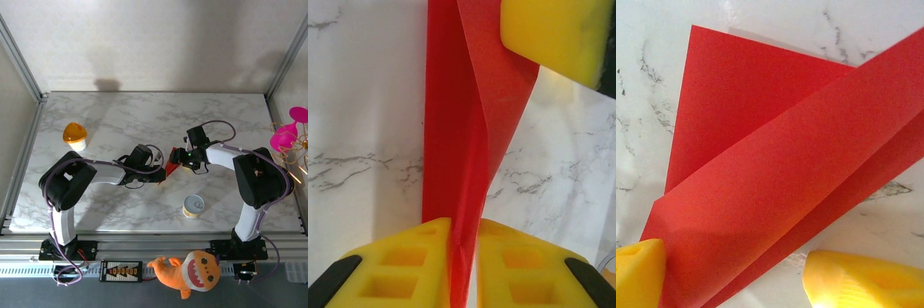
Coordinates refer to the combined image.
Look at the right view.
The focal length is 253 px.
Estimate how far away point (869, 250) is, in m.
0.080
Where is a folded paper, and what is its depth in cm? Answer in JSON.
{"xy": [793, 166], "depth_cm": 7.5}
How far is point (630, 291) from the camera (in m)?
0.066
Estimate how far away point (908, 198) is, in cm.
7.3
